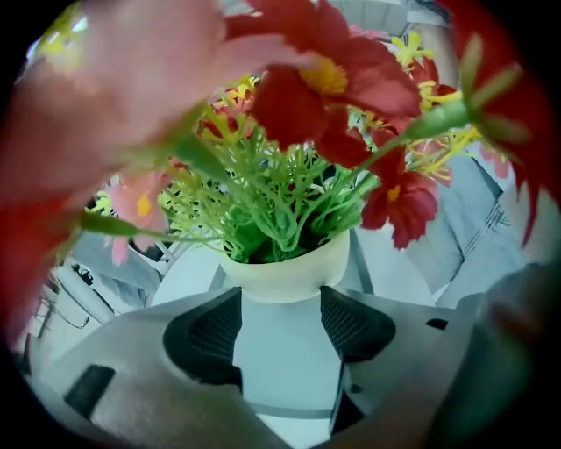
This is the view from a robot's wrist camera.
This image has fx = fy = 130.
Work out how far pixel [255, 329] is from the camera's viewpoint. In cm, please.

14.5 cm.

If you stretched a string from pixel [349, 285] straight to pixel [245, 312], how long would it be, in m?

0.156 m.

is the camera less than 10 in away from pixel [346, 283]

Yes.

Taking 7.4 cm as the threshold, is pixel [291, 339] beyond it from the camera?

Yes.

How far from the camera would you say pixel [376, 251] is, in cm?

20.8 cm.

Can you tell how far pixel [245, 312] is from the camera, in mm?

162 mm.

